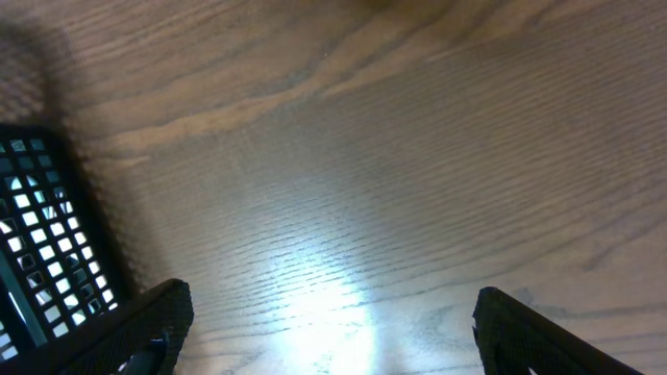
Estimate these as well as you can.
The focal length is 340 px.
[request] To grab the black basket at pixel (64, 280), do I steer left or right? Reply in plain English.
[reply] I'd say left.
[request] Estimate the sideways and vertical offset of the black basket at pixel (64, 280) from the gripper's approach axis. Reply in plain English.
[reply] It's 18.0 centimeters to the left and 8.0 centimeters down.
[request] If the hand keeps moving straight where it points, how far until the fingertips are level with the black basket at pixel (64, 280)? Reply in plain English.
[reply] Looks like 10.5 centimeters.
